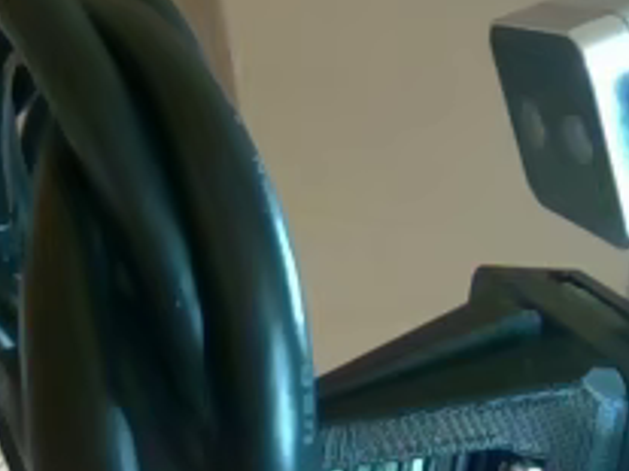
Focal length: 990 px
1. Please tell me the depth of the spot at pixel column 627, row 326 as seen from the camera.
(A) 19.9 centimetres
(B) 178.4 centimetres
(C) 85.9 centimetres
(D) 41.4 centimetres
A
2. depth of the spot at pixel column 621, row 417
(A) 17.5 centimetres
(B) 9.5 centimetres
A
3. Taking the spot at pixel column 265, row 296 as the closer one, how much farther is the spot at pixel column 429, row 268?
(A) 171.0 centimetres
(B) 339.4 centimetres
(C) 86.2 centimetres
C
